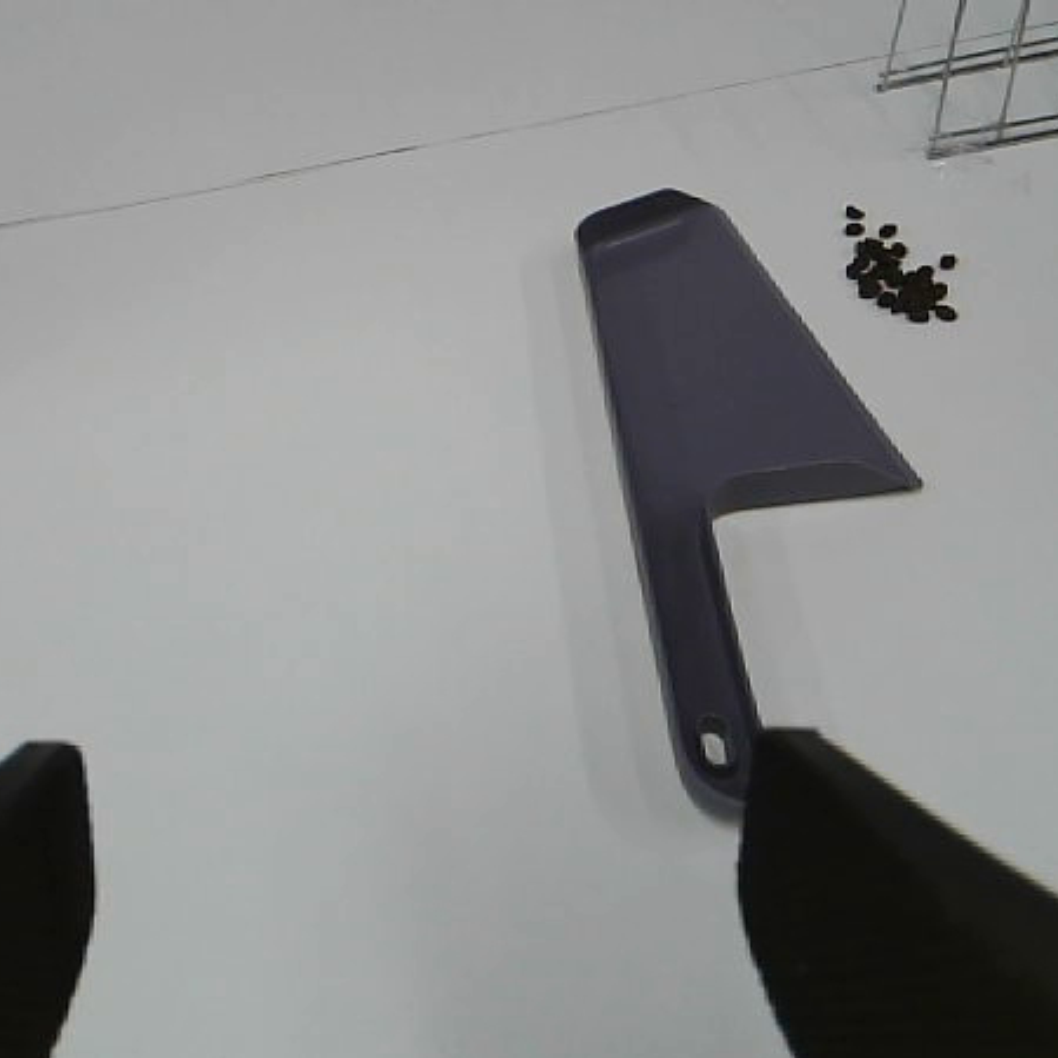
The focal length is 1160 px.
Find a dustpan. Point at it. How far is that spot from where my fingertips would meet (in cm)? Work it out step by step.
Where the fingertips would meet: at (408, 818), depth ~ 12.1 cm
Dustpan: at (734, 422), depth ~ 49.2 cm
Forward = object depth - fingertip depth = 49.2 - 12.1 = 37.1 cm
Right of the fingertips ~ 13.8 cm
Down from the fingertips ~ -7.0 cm
Total distance = sqrt(forward**2 + right**2 + down**2) = sqrt(37.1**2 + 13.8**2 + (-7.0)**2) = 40.2 cm
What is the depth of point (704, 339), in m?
0.527
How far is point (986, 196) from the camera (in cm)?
56.8
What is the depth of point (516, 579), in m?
0.455
